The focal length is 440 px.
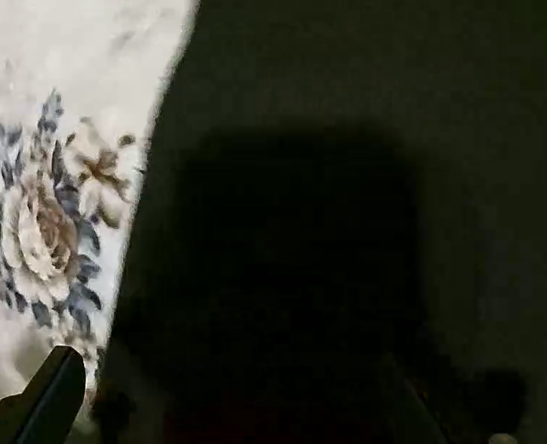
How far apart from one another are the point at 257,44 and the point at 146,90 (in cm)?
8.1

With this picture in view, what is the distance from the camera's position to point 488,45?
18.8cm

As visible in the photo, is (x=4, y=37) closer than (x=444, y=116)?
No

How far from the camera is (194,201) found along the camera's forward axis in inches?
10.28

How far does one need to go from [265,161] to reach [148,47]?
0.376 ft

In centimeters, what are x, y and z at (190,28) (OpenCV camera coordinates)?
(-4.9, -12.1, 25.4)

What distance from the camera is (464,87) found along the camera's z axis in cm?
19.4

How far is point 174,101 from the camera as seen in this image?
263 millimetres

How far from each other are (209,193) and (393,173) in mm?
106

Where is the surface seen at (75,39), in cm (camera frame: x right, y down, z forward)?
(-14.6, -13.9, 29.1)

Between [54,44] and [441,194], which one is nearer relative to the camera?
[441,194]

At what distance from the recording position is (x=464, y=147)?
0.196 metres

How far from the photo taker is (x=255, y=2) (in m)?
0.236

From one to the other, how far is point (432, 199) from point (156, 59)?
187mm

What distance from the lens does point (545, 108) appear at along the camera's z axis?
178 millimetres

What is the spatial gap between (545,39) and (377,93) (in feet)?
0.310

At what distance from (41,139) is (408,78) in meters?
0.279

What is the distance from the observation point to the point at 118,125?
28.4 cm

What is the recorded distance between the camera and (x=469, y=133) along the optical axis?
19.5 cm

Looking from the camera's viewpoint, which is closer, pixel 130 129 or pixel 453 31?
pixel 453 31

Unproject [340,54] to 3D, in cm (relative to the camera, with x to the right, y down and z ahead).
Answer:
(3.6, -8.7, 21.9)
